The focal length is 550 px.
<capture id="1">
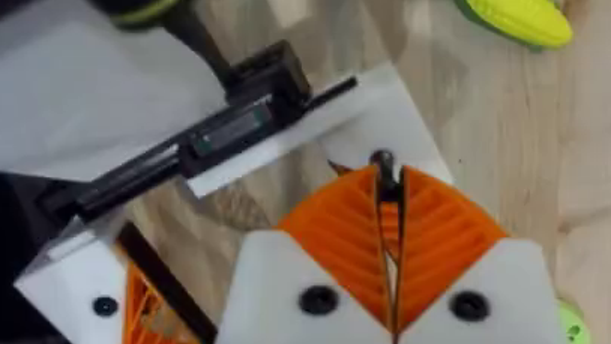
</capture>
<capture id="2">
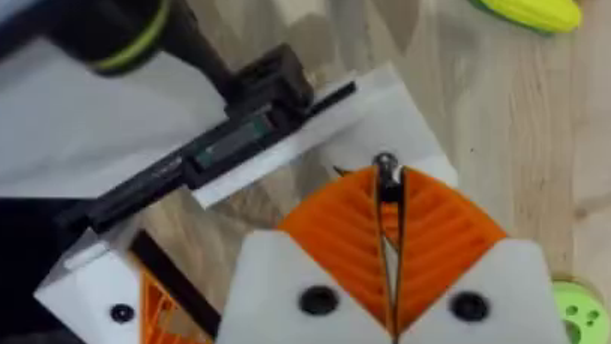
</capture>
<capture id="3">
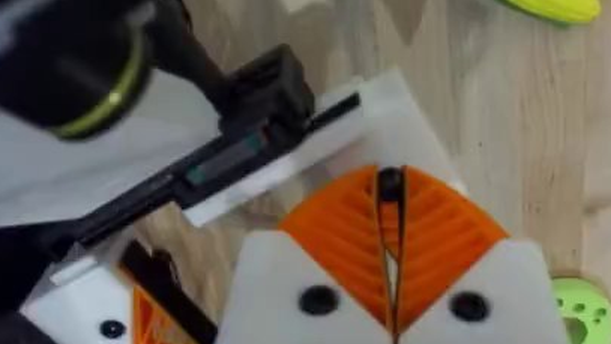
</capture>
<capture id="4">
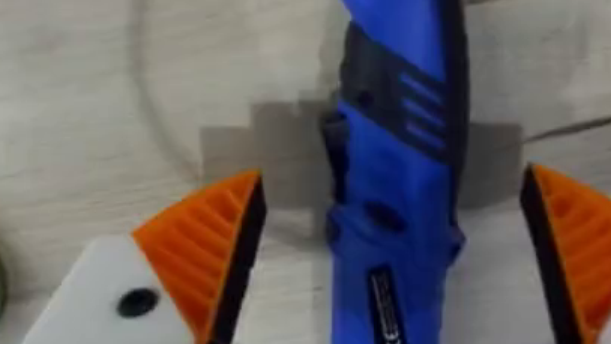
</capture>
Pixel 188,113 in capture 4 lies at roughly 9 inches from the camera.
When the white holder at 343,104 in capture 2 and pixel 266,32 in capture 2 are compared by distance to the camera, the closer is the white holder at 343,104 in capture 2.
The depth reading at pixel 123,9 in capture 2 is 3 inches.
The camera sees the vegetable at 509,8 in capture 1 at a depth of 13 inches.
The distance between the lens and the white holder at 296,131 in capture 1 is 8 inches.
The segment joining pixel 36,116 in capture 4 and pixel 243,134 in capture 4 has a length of 3 inches.
